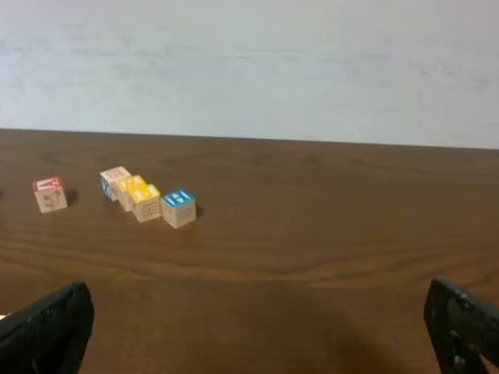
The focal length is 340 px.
The sideways correction needed to align the end effector with the numeral block seen at [179, 206] is 8.2 centimetres to the left.
The forward offset of the numeral block seen at [179, 206] from the gripper's fingertips along the approach axis is 25.7 centimetres.
